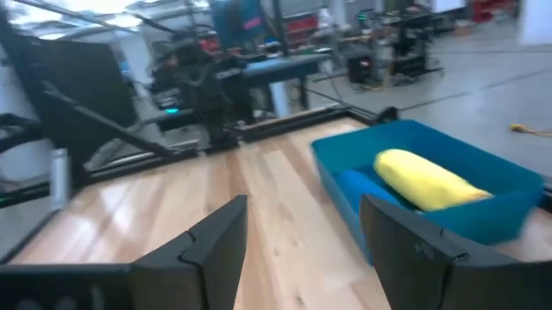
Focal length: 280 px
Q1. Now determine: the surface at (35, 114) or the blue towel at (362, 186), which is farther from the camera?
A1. the surface at (35, 114)

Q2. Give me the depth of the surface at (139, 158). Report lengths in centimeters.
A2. 76cm

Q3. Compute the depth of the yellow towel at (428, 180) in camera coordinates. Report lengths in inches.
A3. 14in

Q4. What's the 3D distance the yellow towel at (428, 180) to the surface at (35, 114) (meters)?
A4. 0.78m

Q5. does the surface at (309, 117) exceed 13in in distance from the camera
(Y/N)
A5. Y

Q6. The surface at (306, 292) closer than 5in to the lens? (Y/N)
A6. N

